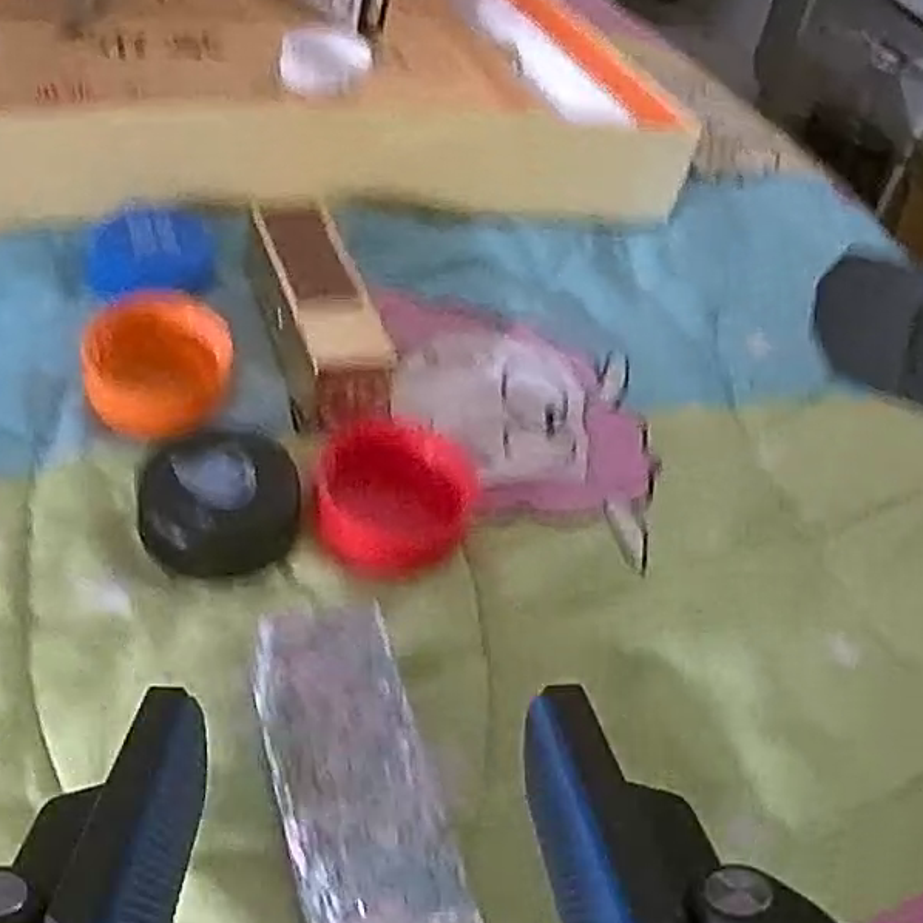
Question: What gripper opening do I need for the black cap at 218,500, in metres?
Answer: I'd estimate 0.030 metres.

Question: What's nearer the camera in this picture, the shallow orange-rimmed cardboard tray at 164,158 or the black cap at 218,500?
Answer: It looks like the black cap is nearer.

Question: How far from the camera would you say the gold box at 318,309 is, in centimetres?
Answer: It's roughly 19.5 centimetres from the lens.

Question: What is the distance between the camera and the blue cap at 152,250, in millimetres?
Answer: I'd say 206 millimetres.

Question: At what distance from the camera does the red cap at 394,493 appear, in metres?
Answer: I'd say 0.184 metres.

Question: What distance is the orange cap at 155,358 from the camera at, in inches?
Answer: Somewhere near 7.7 inches.

